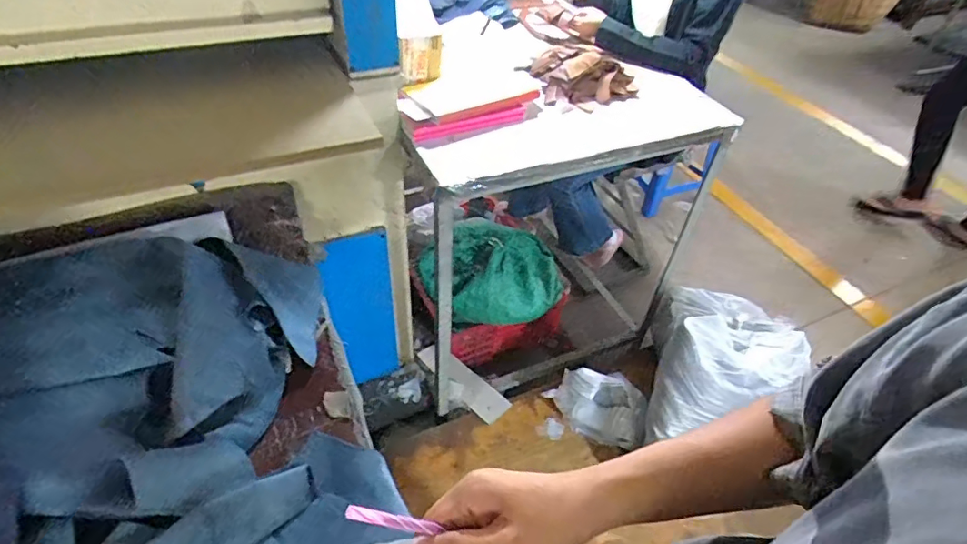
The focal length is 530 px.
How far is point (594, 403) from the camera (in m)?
1.348
